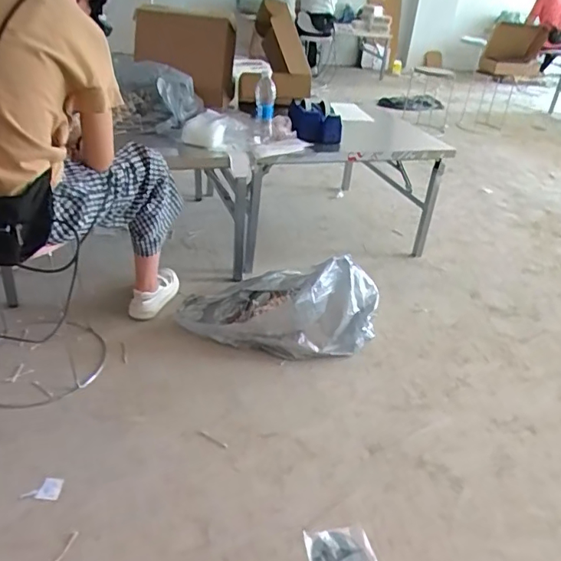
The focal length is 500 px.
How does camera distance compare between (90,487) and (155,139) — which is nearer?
(90,487)

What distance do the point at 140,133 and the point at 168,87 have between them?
168 millimetres

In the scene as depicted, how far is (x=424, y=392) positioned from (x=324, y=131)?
895 millimetres

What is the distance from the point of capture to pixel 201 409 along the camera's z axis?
1273 millimetres

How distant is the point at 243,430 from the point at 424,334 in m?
0.71

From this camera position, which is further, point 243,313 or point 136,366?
point 243,313

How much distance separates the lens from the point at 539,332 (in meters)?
1.71

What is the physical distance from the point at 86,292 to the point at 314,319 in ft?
2.45

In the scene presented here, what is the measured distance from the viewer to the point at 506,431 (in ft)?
4.31

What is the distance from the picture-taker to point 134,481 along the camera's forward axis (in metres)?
1.11

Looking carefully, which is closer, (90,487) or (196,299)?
(90,487)

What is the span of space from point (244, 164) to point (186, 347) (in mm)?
570

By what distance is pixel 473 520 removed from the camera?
109.9 cm

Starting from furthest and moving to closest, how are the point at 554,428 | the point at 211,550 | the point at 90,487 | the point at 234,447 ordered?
the point at 554,428 > the point at 234,447 > the point at 90,487 > the point at 211,550

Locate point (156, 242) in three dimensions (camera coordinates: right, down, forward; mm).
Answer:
(-361, -111, 1468)

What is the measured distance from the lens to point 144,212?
4.558 ft

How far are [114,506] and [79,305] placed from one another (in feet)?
2.40

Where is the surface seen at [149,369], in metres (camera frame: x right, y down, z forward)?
(-0.355, 0.241, 1.362)

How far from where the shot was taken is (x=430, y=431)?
4.241ft

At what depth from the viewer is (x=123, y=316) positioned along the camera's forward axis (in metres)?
1.61

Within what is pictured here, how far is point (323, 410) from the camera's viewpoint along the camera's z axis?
1.31m

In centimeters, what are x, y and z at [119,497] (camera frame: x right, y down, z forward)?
(-34.5, 46.4, 107.9)

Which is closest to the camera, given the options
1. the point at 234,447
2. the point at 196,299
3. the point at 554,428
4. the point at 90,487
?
the point at 90,487
